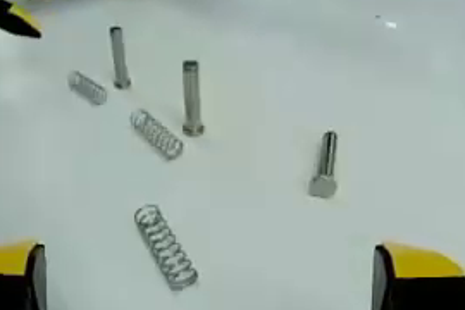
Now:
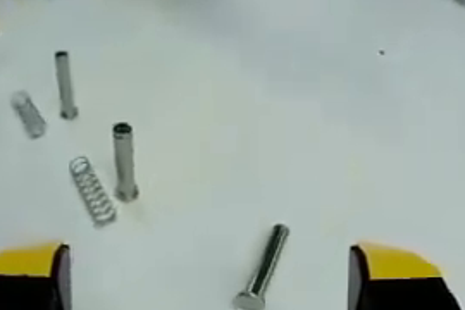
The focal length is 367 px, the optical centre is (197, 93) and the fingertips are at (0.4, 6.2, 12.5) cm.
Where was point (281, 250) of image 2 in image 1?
[335, 147]
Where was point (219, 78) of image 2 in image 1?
[245, 47]
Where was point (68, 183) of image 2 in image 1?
[130, 134]
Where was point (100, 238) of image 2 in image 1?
[175, 166]
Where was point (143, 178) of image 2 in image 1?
[201, 120]
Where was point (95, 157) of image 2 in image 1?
[155, 110]
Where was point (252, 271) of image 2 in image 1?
[315, 167]
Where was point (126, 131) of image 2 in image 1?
[193, 70]
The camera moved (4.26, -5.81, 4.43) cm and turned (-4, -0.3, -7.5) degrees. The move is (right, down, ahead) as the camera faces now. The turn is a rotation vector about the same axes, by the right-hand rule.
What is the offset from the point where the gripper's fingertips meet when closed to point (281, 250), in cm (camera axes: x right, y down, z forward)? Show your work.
Match in image 1: (335, 147)
Lens distortion: large, but it has little effect on this depth
With the camera's turn undone = (335, 147) rotated by (4, 0.3, 7.5) degrees = (329, 139)
Shift in y = 139 − 250 = -111 px
Pixels from centre = 139 − 93 = 46 px
Depth = (focal length × move down − pixels from centre × move ahead) / shift = (367 × (-5.81) − 46 × 4.43) / (-111) = (-2132.27 − 203.78) / (-111) = -2336.05 / (-111) = 21.0 cm
Right of the camera ≈ 5.3 cm
Down from the camera ≈ 9.8 cm
Offset = (right, down, depth) − fingertips = (5.3, 9.8, 21.0) − (0.4, 6.2, 12.5) = (4.9, 3.6, 8.5) cm
Would closing now pinch that exact spot? no
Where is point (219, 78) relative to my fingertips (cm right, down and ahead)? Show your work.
Match in image 1: (245, 47)
Lens distortion: small
With the camera's turn undone = (245, 47) rotated by (4, 0.3, 7.5) degrees = (255, 28)
Shift in y = 28 − 78 = -50 px
Pixels from centre = 28 − 93 = -65 px
Depth = (focal length × move down − pixels from centre × move ahead) / shift = (367 × (-5.81) − (-65) × 4.43) / (-50) = (-2132.27 − (-287.95)) / (-50) = -1844.32 / (-50) = 36.9 cm
Right of the camera = (x − centre x) × depth / focal length = (219 − 197) × 36.9 / 367 = 2.2 cm
Down from the camera = (y − centre y) × depth / focal length = (78 − 93) × 36.9 / 367 = -1.5 cm
Offset = (right, down, depth) − fingertips = (2.2, -1.5, 36.9) − (0.4, 6.2, 12.5) = (1.8, -7.7, 24.4) cm
Would closing now pinch that exact spot? no
